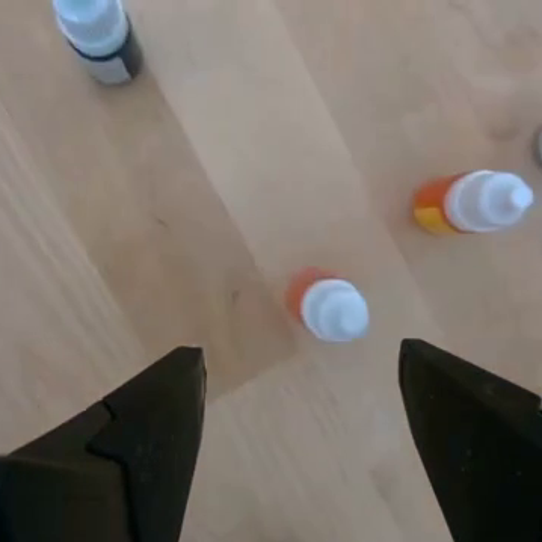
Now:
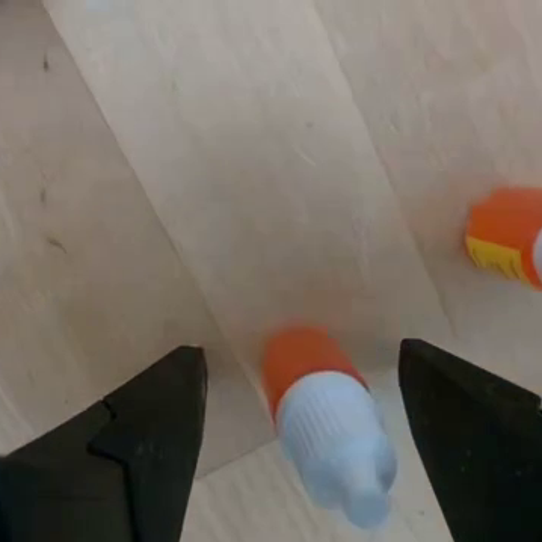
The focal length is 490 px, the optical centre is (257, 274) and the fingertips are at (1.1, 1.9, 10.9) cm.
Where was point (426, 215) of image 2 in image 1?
[388, 199]
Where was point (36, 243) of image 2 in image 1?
[149, 222]
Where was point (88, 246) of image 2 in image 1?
[181, 225]
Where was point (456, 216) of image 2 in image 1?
[406, 198]
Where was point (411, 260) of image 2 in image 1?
[380, 227]
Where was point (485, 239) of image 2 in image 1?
[421, 207]
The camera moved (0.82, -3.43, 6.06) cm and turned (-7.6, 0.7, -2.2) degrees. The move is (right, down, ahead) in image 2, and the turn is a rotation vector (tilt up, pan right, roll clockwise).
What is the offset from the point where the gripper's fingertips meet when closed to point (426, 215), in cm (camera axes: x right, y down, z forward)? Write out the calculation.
Same point in image 1: (388, 199)
Lens distortion: small
Without the rotation = (388, 199) rotated by (7.6, -0.7, 2.2) degrees = (389, 136)
Shift in y = 136 − 215 = -79 px
Pixels from centre = 136 − 274 = -138 px
Depth = (focal length × move down − pixels from centre × move ahead) ÷ shift = (490 × (-3.43) − (-138) × 6.06) ÷ (-79) = (-1680.7 − (-836.28)) ÷ (-79) = -844.42 ÷ (-79) = 10.7 cm
Right of the camera = (x − centre x) × depth ÷ focal length = (426 − 257) × 10.7 ÷ 490 = 3.7 cm
Down from the camera = (y − centre y) × depth ÷ focal length = (215 − 274) × 10.7 ÷ 490 = -1.3 cm
Offset = (right, down, depth) − fingertips = (3.7, -1.3, 10.7) − (1.1, 1.9, 10.9) = (2.6, -3.2, -0.2) cm
Is that point where the fingertips would close? no
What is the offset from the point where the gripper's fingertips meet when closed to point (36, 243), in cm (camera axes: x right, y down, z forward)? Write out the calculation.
Same point in image 1: (149, 222)
Lens distortion: small
Without the rotation = (149, 222) rotated by (7.6, -0.7, 2.2) degrees = (143, 150)
Shift in x = 143 − 36 = 107 px
Pixels from centre = 143 − 257 = -114 px
Depth = (focal length × move right − pixels from centre × move ahead) ÷ shift = (490 × 0.82 − (-114) × 6.06) ÷ 107 = (401.8 − (-690.84)) ÷ 107 = 1092.64 ÷ 107 = 10.2 cm
Right of the camera = (x − centre x) × depth ÷ focal length = (36 − 257) × 10.2 ÷ 490 = -4.6 cm
Down from the camera = (y − centre y) × depth ÷ focal length = (243 − 274) × 10.2 ÷ 490 = -0.6 cm
Offset = (right, down, depth) − fingertips = (-4.6, -0.6, 10.2) − (1.1, 1.9, 10.9) = (-5.7, -2.5, -0.7) cm
Is that point where the fingertips would close? no
